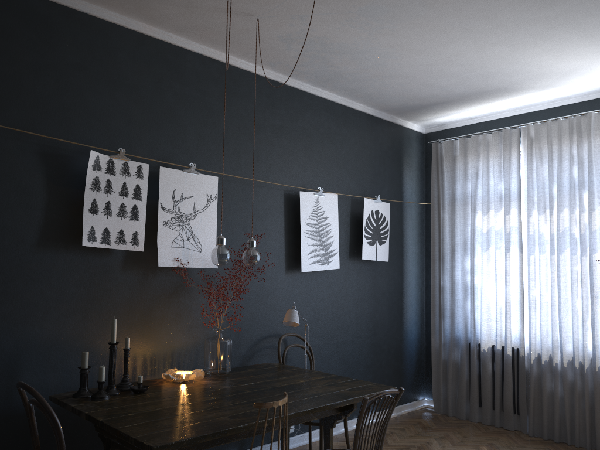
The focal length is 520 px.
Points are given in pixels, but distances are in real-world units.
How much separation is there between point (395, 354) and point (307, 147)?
7.48ft

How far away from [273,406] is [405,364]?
3.38 metres

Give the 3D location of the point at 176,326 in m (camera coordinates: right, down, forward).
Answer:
(-0.83, 0.62, 3.49)

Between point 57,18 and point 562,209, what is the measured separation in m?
4.08

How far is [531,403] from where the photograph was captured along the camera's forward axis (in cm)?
453

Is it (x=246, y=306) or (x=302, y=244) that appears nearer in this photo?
(x=246, y=306)

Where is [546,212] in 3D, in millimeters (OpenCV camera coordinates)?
(2176, -185, 4589)

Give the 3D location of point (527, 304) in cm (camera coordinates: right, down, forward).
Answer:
(204, 64, 465)

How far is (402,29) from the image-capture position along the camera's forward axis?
3.40 m

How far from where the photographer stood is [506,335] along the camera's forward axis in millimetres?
4745

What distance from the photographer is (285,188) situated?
167 inches

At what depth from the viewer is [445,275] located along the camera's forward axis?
530 centimetres

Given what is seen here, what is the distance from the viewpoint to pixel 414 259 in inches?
217

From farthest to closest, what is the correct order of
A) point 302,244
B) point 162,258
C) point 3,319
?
1. point 302,244
2. point 162,258
3. point 3,319

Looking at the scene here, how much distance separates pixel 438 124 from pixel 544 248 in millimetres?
1778

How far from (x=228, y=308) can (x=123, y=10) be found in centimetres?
209

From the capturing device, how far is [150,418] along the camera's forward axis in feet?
7.79

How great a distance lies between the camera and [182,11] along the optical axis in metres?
3.21

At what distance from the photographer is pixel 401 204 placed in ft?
17.7

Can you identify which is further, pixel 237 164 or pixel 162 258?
pixel 237 164

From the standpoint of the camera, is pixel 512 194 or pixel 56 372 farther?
pixel 512 194

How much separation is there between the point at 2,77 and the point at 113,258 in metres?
1.17

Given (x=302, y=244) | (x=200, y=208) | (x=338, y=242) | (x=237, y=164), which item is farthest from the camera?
(x=338, y=242)
